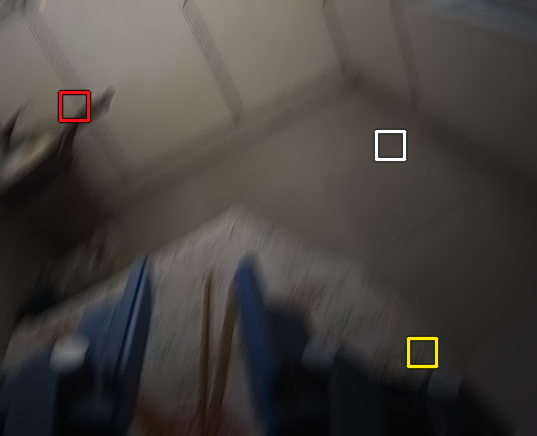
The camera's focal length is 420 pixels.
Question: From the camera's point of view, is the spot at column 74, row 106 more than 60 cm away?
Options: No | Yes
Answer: Yes

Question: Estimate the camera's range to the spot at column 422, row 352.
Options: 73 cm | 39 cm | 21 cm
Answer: 39 cm

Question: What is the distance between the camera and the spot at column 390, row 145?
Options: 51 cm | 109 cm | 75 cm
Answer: 109 cm

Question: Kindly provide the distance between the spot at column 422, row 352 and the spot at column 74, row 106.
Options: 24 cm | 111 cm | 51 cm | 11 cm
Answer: 111 cm

